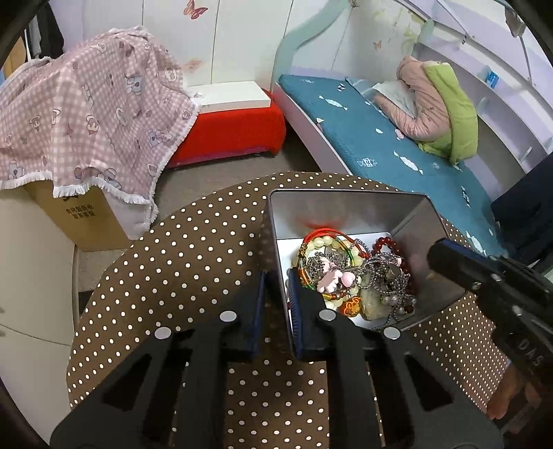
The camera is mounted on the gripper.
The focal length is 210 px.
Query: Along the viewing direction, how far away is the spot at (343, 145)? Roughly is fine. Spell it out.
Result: Seventy-seven centimetres.
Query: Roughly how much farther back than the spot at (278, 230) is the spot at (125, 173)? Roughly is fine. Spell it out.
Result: Thirty-three centimetres.
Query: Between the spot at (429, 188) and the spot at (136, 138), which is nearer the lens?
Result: The spot at (136, 138).
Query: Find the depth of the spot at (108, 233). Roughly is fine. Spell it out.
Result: Sixty-seven centimetres.
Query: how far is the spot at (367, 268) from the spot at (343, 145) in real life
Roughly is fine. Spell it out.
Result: Seventy-two centimetres.
